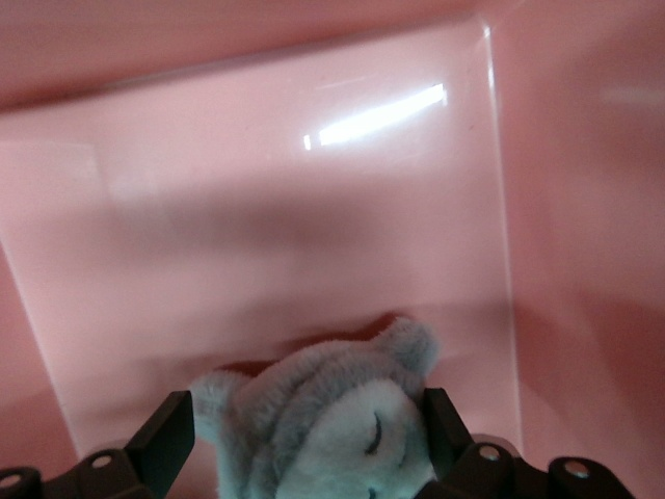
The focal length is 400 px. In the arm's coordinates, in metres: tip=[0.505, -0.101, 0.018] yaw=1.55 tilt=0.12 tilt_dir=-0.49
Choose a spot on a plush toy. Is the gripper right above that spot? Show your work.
Plush toy: at (326, 425)
Spot straight below the gripper: (308, 397)
Error right in the image: about 0.010 m
Error up in the image: about 0.007 m (measured parallel to the ground, though from here the point appears below the landing spot)
Image right, in the arm's axes = (cos(yaw), sin(yaw)) = (cos(1.55), sin(1.55)) = (0.021, 1.000)
Image up, in the arm's axes = (-sin(yaw), cos(yaw)) = (-1.000, 0.021)
Move = error right * image right + error up * image up = 0.010 * (0.021, 1.000) + 0.007 * (-1.000, 0.021) = (-0.007, 0.010) m
Goal = tip + move = (0.505, -0.101) + (-0.007, 0.010) = (0.498, -0.091) m
Length of the move = sqrt((-0.007)^2 + 0.010^2) = 0.012 m
Lined up (within 0.02 m)? 0.012 < 0.02, so yes
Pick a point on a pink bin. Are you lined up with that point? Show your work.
Pink bin: at (239, 179)
Spot straight below the gripper: (308, 397)
Error right in the image: about -0.028 m
Error up in the image: about 0.087 m
Image right, in the arm's axes = (cos(yaw), sin(yaw)) = (cos(1.55), sin(1.55)) = (0.021, 1.000)
Image up, in the arm's axes = (-sin(yaw), cos(yaw)) = (-1.000, 0.021)
Move = error right * image right + error up * image up = -0.028 * (0.021, 1.000) + 0.087 * (-1.000, 0.021) = (-0.088, -0.026) m
Goal = tip + move = (0.505, -0.101) + (-0.088, -0.026) = (0.417, -0.127) m
Length of the move = sqrt((-0.088)^2 + (-0.026)^2) = 0.092 m
Lined up (within 0.02 m)? 0.092 >= 0.02, so no
